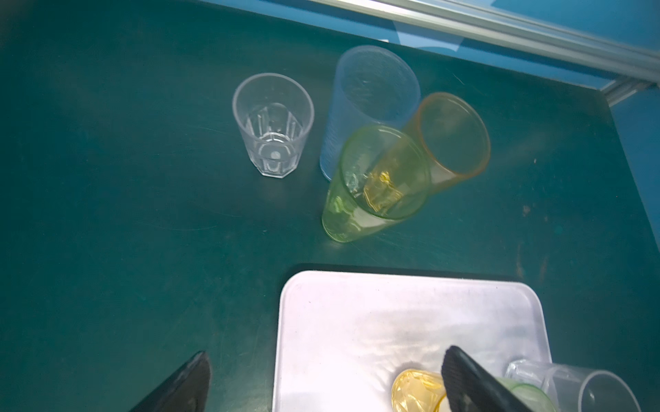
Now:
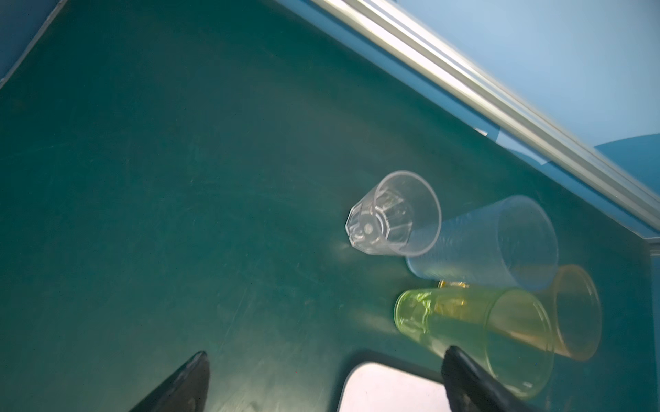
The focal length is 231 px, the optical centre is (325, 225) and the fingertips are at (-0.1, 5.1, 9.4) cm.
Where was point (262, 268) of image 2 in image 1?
[175, 217]
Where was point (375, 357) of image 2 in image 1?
[309, 267]
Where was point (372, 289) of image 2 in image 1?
[294, 209]
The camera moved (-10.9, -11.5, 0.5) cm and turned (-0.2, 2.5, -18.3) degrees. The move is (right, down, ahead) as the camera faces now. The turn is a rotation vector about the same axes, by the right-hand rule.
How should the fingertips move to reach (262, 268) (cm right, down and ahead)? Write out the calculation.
In image 1: (175, 217)
Lens distortion: small
Without the rotation = (175, 217) rotated by (0.2, -2.5, 18.3) degrees = (171, 166)
Disparity in y = 166 − 268 = -102 px
Pixels from centre = 166 − 225 = -59 px
Depth = (focal length × move down − pixels from centre × move ahead) / disparity = (231 × (-11.5) − (-59) × 0.5) / (-102) = (-2656.5 − (-29.5)) / (-102) = -2627 / (-102) = 25.8 cm
Right of the camera ≈ -7.0 cm
Down from the camera ≈ 4.4 cm
Offset = (right, down, depth) − fingertips = (-7.0, 4.4, 25.8) − (-0.1, 5.1, 9.4) = (-6.9, -0.7, 16.4) cm
Between the fingers? no
